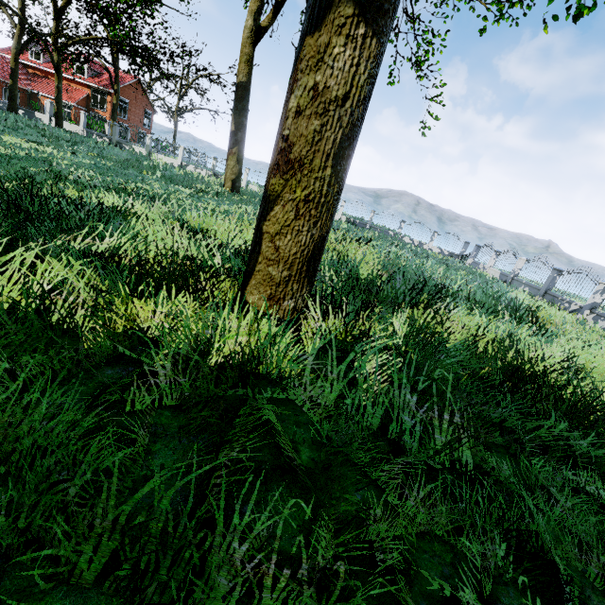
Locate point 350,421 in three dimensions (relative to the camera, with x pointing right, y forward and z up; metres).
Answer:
(0.42, 2.69, -1.06)

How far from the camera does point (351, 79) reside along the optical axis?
288 cm

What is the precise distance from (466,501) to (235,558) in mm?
1911

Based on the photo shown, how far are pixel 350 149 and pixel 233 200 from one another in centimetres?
1510

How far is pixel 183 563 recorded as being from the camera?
4.56ft

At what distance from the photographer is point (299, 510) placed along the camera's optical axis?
1902 mm

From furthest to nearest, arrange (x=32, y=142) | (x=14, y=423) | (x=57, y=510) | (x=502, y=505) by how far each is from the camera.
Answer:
(x=32, y=142) > (x=502, y=505) > (x=14, y=423) > (x=57, y=510)

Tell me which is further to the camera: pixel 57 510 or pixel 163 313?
pixel 163 313

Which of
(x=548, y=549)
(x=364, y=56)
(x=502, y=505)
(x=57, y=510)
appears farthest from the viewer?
(x=364, y=56)

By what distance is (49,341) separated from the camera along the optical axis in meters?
2.60

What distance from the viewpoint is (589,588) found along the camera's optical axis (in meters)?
2.03

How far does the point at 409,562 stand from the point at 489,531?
768 mm

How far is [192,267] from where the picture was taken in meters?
4.41

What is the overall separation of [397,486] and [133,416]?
6.67 ft

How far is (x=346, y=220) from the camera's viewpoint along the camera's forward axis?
94.4ft

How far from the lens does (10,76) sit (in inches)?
1046

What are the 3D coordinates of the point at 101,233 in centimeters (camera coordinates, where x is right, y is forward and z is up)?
(-339, 510, 117)

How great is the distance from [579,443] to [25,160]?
14582 mm

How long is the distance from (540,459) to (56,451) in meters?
4.20

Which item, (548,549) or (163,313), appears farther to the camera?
(163,313)

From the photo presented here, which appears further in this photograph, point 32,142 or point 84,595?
point 32,142

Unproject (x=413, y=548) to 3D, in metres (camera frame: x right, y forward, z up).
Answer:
(0.70, 1.91, -1.55)

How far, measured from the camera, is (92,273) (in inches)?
144
